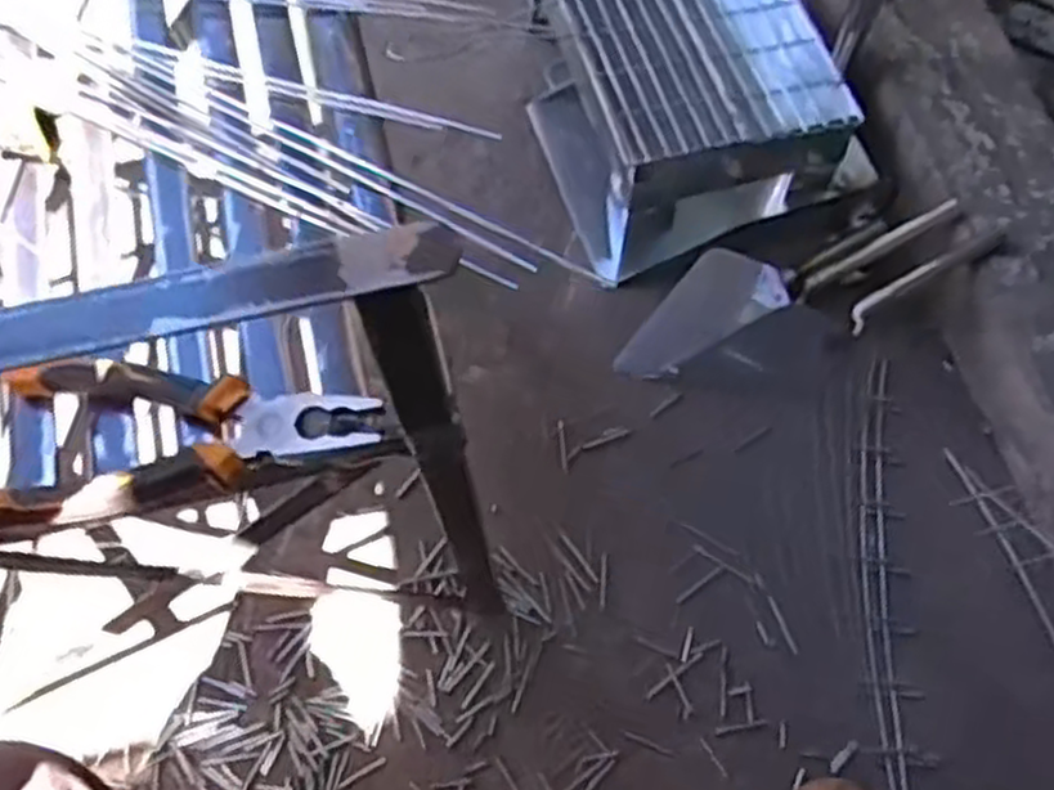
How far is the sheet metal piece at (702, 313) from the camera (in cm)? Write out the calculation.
Endpoints: (613, 368), (777, 269)
Physical span ~ 18.8 cm
Apparent span = sqrt((777 - 613)**2 + (368 - 269)**2) = 192 px
Focal length ~ 980 px
Depth = focal length * physical span / apparent span = 980 * 18.8 / 192 = 96.0 cm
